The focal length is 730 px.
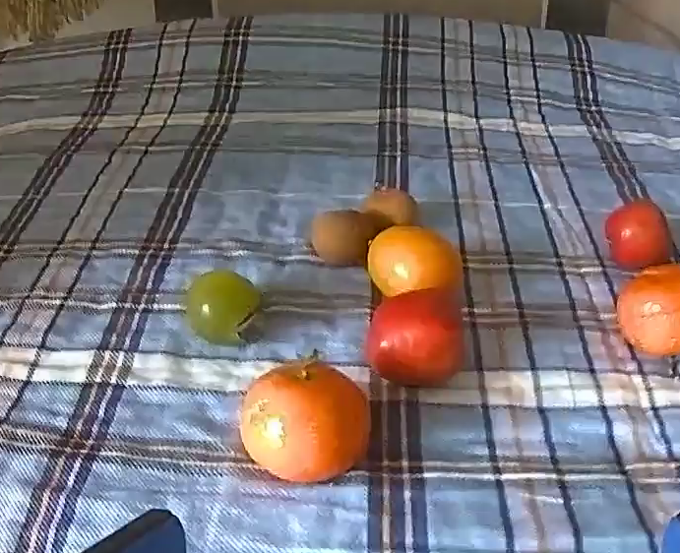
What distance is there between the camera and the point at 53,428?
24.1 cm

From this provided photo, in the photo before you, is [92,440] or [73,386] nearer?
[92,440]

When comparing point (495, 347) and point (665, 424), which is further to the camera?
point (495, 347)

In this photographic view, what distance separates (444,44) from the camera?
47.7 centimetres

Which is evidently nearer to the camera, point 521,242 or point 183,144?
point 521,242

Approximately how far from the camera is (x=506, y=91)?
457 millimetres

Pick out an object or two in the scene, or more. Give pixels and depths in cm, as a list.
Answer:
- red apple (413, 337): 24.1 cm
- blue plaid cloth (53, 242): 34.0 cm

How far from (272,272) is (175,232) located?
0.194ft

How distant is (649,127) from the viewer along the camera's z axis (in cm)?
43.4

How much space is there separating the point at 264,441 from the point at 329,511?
0.091 ft

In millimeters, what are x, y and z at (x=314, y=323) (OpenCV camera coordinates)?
(-10, 18, 284)

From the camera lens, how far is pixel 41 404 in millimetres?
252

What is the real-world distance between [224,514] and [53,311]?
136 millimetres

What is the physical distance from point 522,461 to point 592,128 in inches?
10.71

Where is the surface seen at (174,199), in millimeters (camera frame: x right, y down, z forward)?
(-84, -40, 365)

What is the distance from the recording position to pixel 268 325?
285 millimetres

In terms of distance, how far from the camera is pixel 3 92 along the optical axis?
479mm

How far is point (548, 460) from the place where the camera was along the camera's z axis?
0.224 meters
